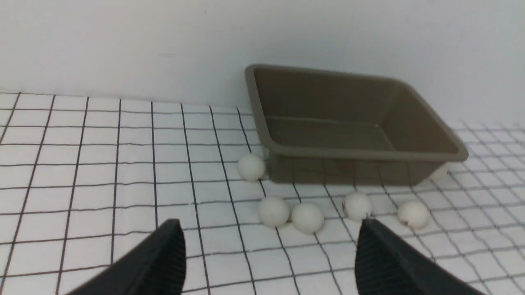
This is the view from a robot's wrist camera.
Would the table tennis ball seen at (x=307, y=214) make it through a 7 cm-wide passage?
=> Yes
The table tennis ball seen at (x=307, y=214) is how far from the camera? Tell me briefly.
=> The camera is separated from the table tennis ball seen at (x=307, y=214) by 45.8 cm.
